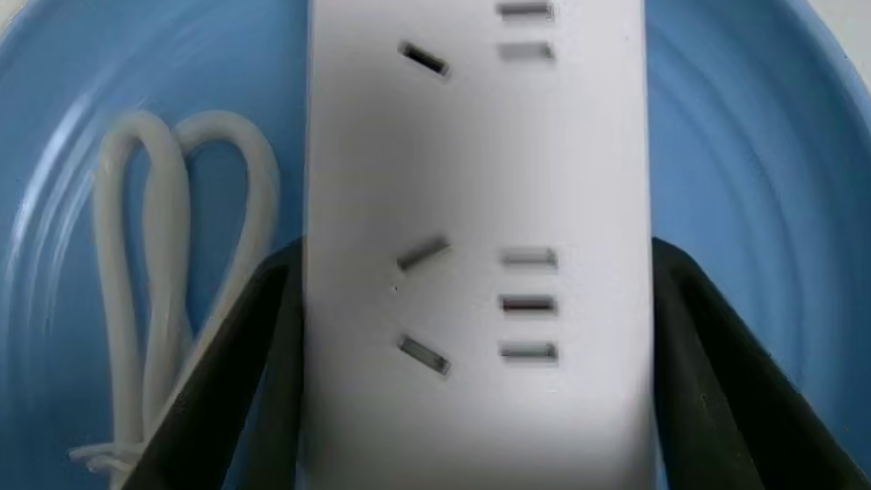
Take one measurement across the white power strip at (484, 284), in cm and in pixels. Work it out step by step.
Physical size ≈ 4.9 cm
Opposite edges: (306, 284), (650, 284)
Size in pixels = 650 - 306 = 344 px
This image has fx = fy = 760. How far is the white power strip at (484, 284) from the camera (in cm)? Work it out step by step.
Distance from the camera = focal length * physical size / size in pixels = 760 * 4.9 / 344 = 10.8 cm
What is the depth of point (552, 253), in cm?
10.7
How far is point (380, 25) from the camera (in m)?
0.11
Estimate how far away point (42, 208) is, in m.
0.18
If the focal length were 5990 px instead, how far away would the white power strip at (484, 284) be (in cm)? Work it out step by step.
Distance from the camera = focal length * physical size / size in pixels = 5990 * 4.9 / 344 = 85.3 cm
